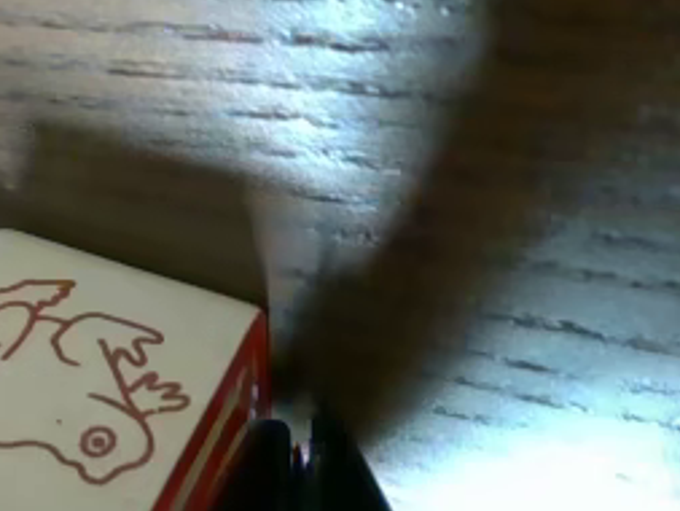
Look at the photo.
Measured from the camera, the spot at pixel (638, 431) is 3.2 inches away.
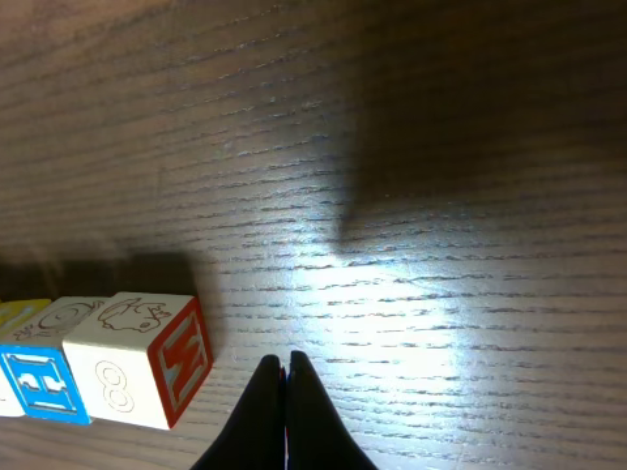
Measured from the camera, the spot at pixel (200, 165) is 4.7 inches away.
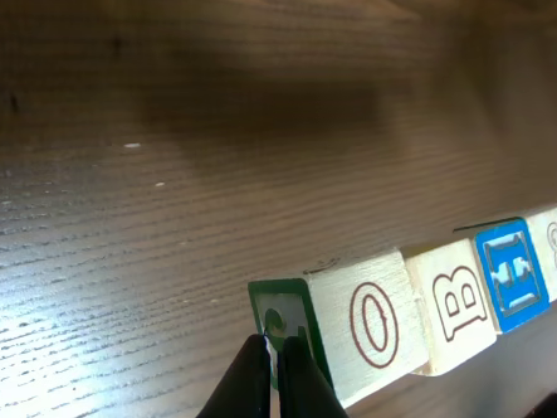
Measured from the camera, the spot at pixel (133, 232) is 6.2 inches away.
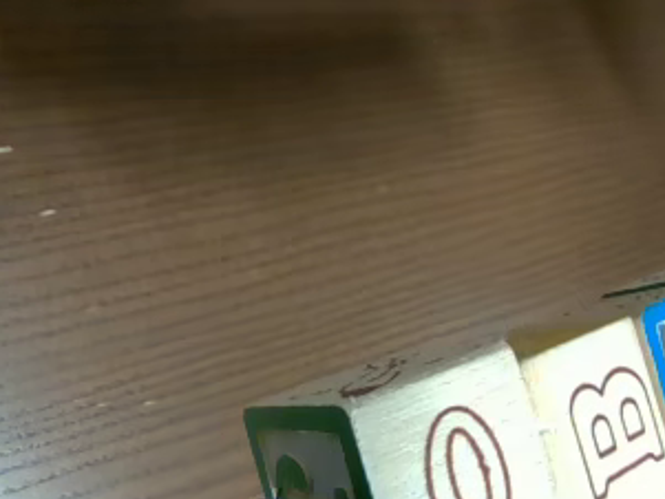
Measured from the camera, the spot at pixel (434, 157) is 9.9 inches away.
